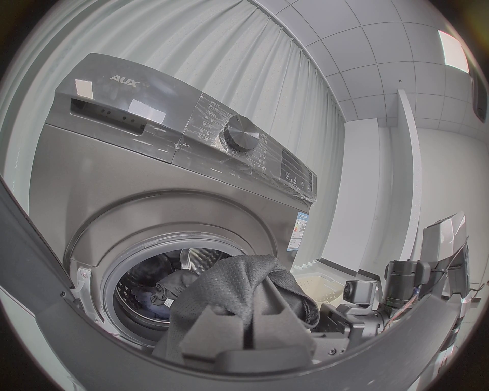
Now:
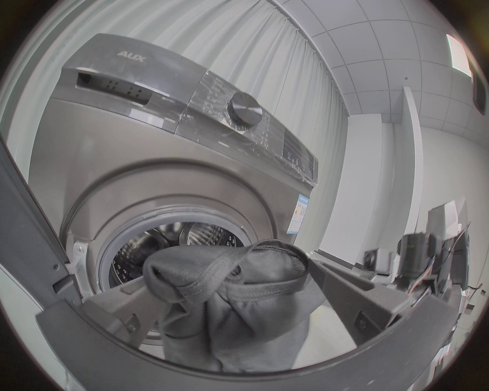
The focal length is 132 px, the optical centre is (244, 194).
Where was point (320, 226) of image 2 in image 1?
[322, 234]
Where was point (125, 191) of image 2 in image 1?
[125, 221]
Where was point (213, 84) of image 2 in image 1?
[208, 109]
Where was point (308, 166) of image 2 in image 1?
[307, 183]
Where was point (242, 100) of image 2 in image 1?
[239, 124]
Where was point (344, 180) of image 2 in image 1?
[343, 187]
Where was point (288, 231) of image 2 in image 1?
[288, 249]
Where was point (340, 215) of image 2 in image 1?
[341, 222]
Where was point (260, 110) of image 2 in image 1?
[257, 133]
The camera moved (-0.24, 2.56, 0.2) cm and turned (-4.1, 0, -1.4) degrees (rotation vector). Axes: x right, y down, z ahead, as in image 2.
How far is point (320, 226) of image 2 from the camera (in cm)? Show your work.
Match in image 1: (322, 234)
Lens distortion: too large to triangulate
Estimated depth ≈ 192.5 cm
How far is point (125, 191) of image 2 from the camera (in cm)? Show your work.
Match in image 1: (125, 221)
Lens distortion: too large to triangulate
Estimated depth ≈ 13.7 cm
